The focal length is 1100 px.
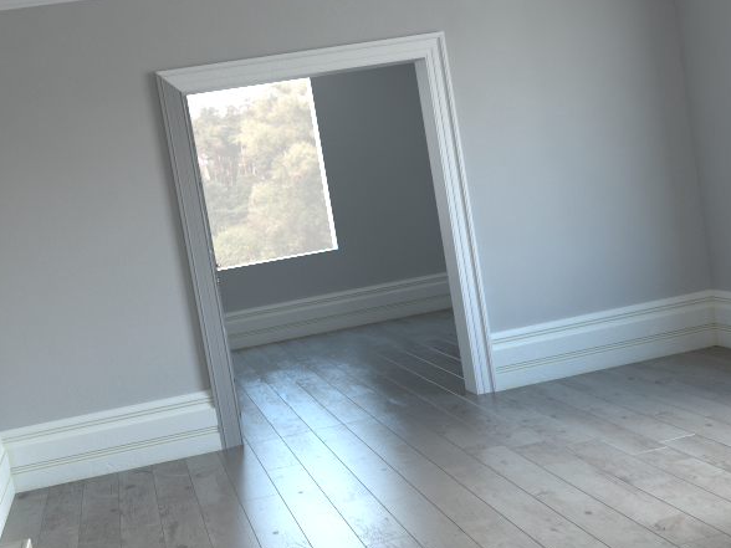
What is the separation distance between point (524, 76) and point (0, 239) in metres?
3.22

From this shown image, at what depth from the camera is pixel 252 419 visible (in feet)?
23.3

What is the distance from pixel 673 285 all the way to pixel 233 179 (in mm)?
6774

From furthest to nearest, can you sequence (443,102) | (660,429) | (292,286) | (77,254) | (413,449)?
(292,286), (443,102), (77,254), (413,449), (660,429)

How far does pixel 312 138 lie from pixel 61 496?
299 inches

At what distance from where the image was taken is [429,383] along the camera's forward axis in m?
7.35

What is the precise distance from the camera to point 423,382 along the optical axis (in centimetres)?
742

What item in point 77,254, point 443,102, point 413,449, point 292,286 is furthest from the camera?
point 292,286

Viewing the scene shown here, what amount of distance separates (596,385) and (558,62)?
6.50 feet

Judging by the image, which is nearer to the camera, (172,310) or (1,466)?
(1,466)

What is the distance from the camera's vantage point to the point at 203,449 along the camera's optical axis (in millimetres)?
6371

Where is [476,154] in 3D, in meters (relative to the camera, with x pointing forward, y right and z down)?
(6.70, 0.67, -0.72)

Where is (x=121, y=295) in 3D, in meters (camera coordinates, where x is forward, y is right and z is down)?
(6.26, -1.39, 0.12)

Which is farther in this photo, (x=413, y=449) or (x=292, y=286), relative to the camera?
(x=292, y=286)

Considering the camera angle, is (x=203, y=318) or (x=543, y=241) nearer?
(x=203, y=318)

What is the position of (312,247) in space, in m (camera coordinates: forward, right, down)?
(12.98, -0.62, -0.31)

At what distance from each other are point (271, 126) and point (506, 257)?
6.53 m

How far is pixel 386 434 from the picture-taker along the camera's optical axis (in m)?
6.13

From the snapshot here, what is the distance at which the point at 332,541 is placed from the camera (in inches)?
176

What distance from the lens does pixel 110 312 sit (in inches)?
246

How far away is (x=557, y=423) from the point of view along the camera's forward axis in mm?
5772

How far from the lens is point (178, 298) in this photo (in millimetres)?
6333

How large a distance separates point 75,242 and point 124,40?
1.18 metres
